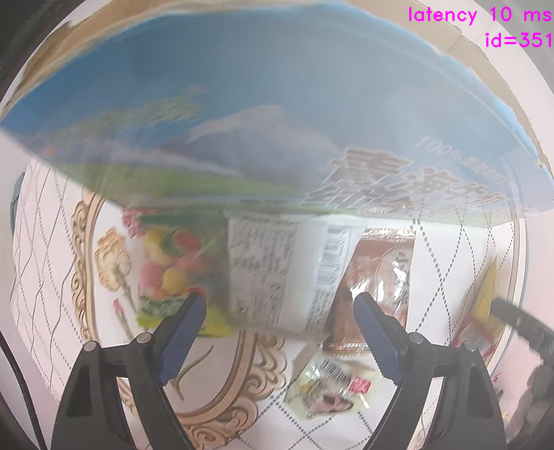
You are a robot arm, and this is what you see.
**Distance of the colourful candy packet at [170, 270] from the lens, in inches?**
4.7 inches

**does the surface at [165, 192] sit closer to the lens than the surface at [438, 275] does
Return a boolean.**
true

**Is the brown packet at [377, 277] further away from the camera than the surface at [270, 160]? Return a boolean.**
true

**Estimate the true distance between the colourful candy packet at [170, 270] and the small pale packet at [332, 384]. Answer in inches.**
5.4 inches

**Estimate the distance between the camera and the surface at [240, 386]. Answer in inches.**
5.1 inches

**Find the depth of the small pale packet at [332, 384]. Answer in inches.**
4.8 inches

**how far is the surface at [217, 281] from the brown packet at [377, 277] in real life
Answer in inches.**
4.1 inches

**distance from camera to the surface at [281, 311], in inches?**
5.0 inches

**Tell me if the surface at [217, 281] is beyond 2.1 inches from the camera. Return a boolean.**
true

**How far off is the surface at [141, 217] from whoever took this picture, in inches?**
5.0 inches

